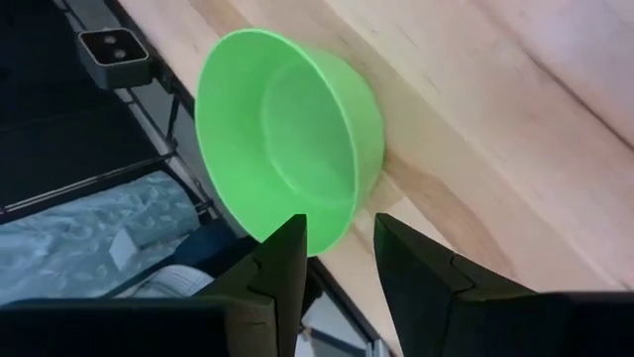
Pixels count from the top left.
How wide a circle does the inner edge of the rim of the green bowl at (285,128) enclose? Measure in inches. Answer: 4.4
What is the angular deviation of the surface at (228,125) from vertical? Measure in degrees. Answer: 14
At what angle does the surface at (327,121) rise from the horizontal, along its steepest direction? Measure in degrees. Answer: 1
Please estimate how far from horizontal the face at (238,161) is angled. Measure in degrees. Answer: 76
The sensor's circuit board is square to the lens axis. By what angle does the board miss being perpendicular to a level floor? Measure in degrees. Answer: 44
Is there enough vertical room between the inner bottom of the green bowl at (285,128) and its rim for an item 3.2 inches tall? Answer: no
